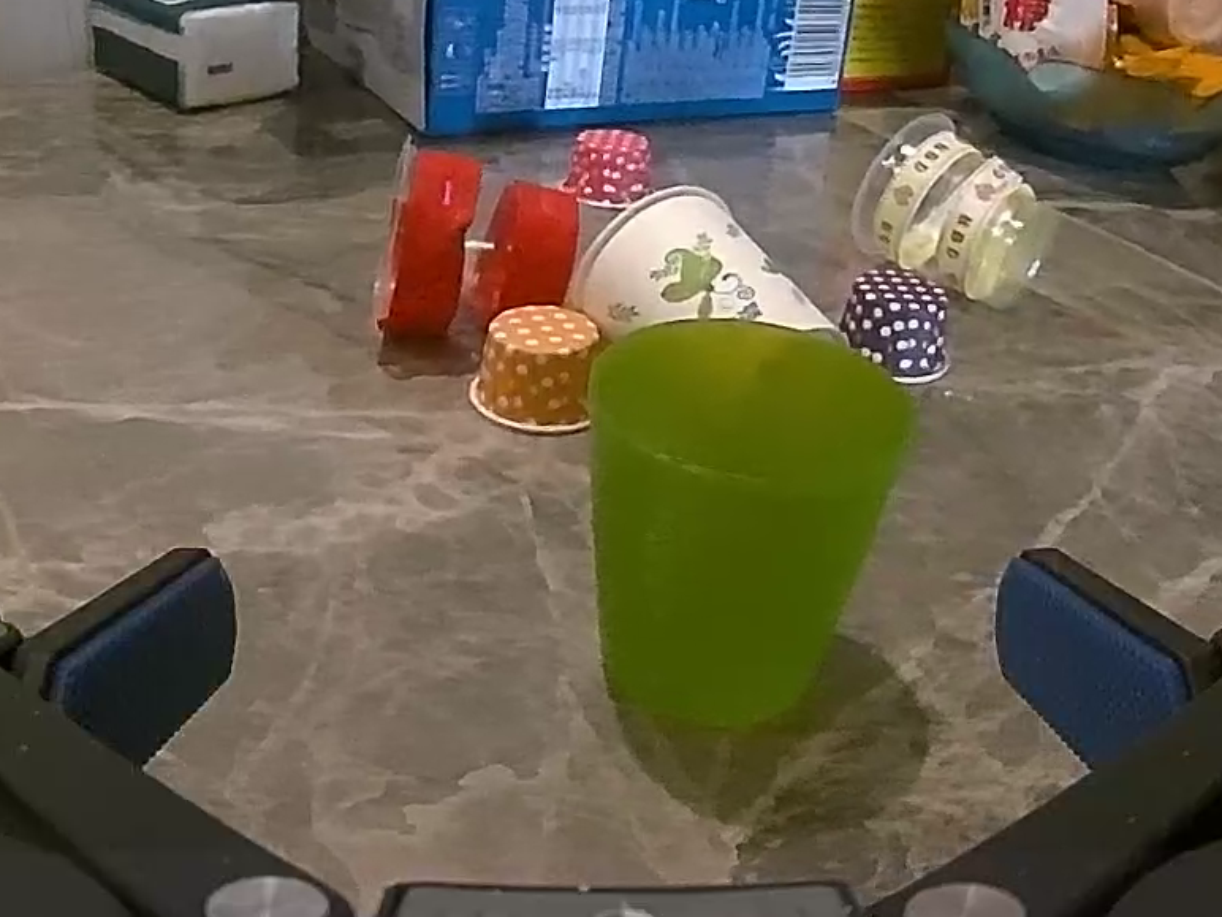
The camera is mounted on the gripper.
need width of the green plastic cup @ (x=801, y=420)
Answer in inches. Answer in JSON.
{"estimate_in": 2.5}

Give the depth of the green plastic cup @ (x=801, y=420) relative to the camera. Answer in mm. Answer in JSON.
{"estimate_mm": 275}

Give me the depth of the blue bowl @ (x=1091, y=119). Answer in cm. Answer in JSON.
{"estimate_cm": 70.6}

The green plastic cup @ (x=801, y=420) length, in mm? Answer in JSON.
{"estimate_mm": 97}

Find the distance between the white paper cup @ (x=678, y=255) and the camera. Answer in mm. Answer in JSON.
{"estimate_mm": 389}

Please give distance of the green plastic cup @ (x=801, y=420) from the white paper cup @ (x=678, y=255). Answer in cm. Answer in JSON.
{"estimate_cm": 12.4}

